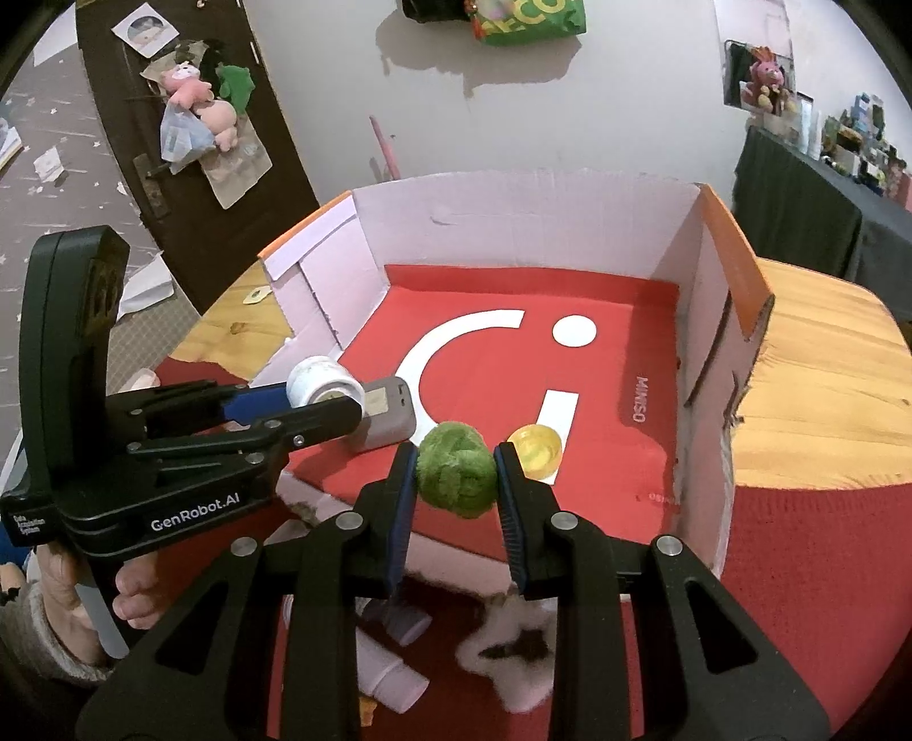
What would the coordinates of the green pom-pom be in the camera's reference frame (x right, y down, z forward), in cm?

(0.1, 3.3, 10.2)

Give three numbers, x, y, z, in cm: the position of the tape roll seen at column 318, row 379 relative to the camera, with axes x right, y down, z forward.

(-6.3, 0.7, 15.4)

